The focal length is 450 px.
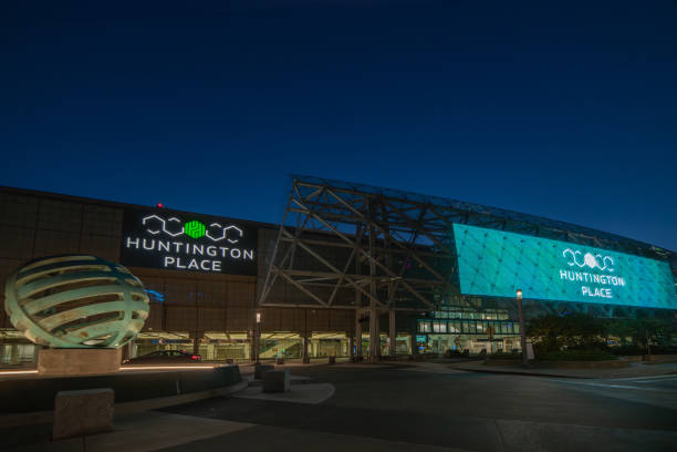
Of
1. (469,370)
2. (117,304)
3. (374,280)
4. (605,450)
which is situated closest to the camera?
(605,450)

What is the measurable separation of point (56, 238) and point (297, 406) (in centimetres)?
4115

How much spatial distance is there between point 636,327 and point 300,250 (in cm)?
3737

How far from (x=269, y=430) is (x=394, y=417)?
116 inches

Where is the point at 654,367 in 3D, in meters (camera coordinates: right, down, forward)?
(18.54, 8.28, 26.48)

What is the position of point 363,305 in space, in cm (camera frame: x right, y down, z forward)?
(314, 999, 5697)

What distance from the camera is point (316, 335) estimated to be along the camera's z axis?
57.9 m

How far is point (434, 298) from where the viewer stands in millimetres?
53844

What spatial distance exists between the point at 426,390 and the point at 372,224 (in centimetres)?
2905

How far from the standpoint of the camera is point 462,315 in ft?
198

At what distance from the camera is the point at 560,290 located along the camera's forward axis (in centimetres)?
5250

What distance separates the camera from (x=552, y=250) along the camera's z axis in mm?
53875

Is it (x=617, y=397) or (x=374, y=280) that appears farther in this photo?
(x=374, y=280)

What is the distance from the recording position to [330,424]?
8812mm

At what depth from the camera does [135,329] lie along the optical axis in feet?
44.6

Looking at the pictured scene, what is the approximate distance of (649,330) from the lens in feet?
144

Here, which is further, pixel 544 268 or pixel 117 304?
pixel 544 268

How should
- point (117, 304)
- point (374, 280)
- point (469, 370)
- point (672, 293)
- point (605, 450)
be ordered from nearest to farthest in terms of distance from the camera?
point (605, 450)
point (117, 304)
point (469, 370)
point (374, 280)
point (672, 293)

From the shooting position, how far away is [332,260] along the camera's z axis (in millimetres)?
58688

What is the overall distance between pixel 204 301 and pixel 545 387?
42061mm

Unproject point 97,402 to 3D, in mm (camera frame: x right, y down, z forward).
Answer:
(-4308, 3159, 8078)

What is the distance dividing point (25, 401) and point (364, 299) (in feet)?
166

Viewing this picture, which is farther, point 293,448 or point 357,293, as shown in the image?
point 357,293
